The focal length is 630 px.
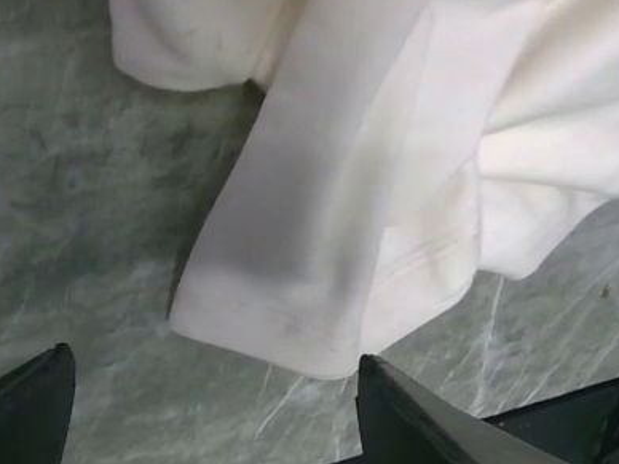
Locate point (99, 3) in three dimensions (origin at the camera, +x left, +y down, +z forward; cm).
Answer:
(5.2, -5.6, 15.4)

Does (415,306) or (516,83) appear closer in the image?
(516,83)

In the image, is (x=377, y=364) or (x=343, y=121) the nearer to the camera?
(x=377, y=364)

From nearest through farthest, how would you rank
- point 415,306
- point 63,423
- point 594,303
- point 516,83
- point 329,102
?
point 63,423
point 329,102
point 516,83
point 415,306
point 594,303

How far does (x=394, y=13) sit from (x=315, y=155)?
3.9 centimetres

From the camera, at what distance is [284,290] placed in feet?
0.63

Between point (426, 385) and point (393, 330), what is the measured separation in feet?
0.31

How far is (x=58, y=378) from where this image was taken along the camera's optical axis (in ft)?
0.42

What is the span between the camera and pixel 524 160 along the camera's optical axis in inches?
8.97

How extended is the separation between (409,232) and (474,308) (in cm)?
10.2

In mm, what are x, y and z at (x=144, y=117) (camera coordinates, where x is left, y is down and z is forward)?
(46, -32, 172)

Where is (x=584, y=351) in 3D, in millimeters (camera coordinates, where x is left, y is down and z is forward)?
(-159, 70, 376)

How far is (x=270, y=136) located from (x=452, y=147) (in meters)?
0.06

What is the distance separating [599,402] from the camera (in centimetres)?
41.5

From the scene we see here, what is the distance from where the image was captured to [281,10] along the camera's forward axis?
154 mm

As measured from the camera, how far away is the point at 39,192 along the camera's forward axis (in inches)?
6.45

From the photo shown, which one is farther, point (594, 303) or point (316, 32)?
point (594, 303)

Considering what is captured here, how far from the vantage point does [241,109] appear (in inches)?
7.40

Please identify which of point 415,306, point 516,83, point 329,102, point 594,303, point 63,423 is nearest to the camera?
point 63,423

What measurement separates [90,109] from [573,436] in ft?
1.26

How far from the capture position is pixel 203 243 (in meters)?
0.19

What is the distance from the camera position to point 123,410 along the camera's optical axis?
21.0 cm

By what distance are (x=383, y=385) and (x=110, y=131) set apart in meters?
0.10
